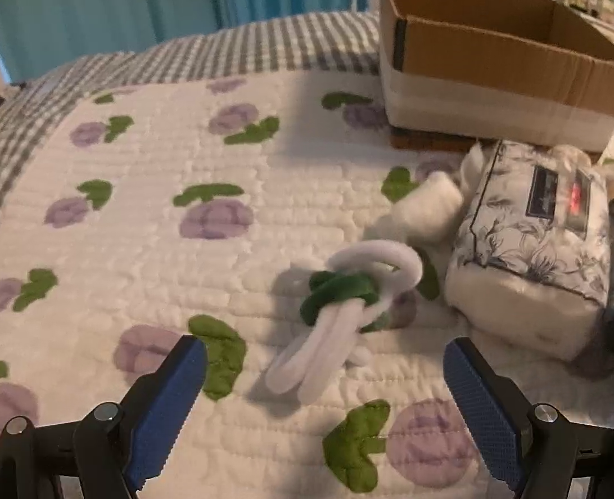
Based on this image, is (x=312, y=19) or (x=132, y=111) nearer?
(x=132, y=111)

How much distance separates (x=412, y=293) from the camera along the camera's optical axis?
0.193 m

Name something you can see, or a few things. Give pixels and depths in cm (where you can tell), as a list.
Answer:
- open cardboard box [496, 57]: 18.2 cm
- flowered quilt [158, 237]: 22.5 cm
- white-and-green knotted plush rope [344, 315]
- floral pack [535, 237]: 13.7 cm

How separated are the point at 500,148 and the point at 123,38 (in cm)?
132.4

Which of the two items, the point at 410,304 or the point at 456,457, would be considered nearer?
the point at 456,457

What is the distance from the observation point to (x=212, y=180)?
10.19 inches

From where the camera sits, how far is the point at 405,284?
0.508 ft

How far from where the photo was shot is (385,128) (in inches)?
11.20

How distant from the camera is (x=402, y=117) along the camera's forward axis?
0.243 m

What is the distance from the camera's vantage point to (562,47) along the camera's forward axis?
10.42 inches

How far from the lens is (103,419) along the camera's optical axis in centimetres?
6.9

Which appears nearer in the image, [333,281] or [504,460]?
[504,460]

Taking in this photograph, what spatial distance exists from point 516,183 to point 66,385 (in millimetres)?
279

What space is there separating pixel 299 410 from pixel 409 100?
0.708 feet

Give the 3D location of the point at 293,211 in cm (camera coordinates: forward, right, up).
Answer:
(23.6, -0.9, 2.6)

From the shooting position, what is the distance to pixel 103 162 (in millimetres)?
282

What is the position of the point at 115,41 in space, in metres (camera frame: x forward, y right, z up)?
(0.929, -0.688, 0.729)

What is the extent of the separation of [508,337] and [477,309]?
0.087ft
